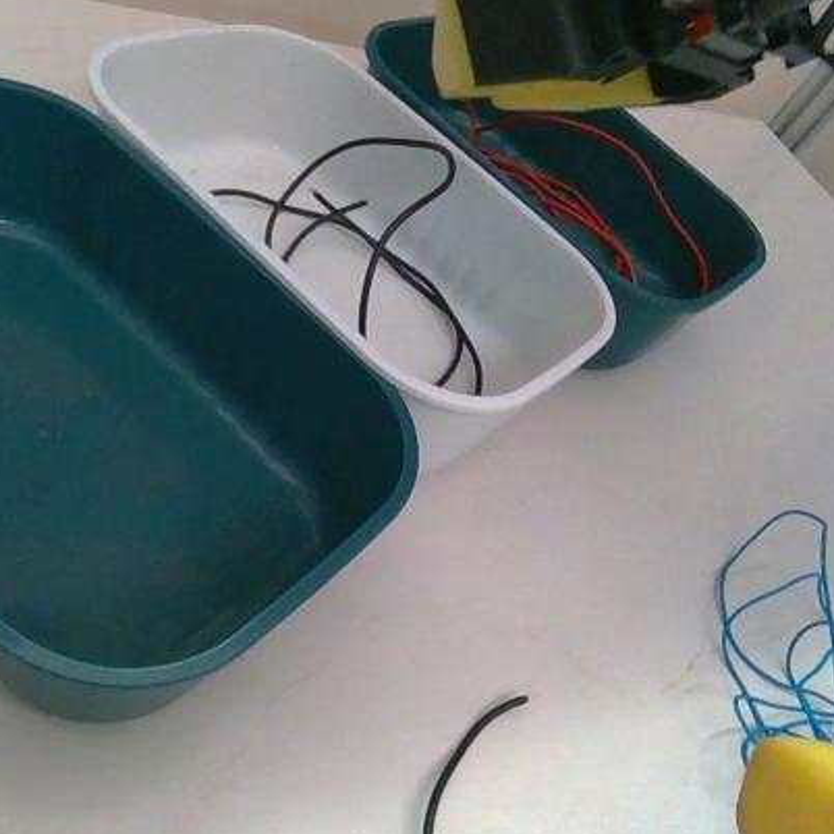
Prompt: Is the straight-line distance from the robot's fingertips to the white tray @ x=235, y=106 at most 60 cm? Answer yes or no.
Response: yes

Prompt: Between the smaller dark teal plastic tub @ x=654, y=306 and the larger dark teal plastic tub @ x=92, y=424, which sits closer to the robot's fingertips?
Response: larger dark teal plastic tub

